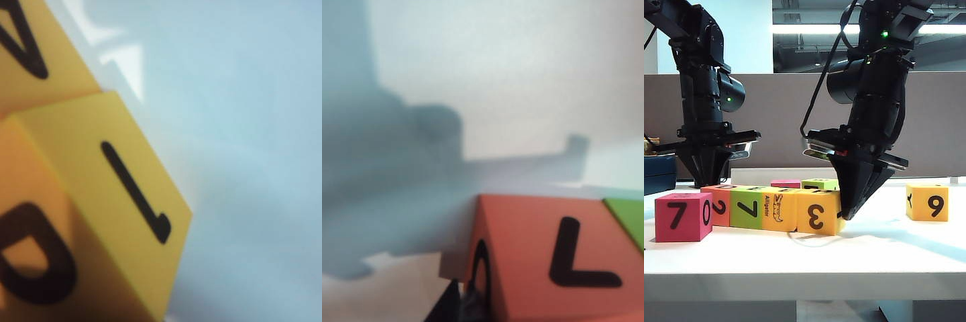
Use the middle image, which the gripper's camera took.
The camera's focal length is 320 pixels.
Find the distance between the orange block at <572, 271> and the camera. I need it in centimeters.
8.8
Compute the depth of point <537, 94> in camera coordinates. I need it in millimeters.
107
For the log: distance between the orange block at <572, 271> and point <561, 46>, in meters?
0.067
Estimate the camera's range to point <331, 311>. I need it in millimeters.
147
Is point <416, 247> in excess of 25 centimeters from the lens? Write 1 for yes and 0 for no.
0
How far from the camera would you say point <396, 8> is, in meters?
0.090
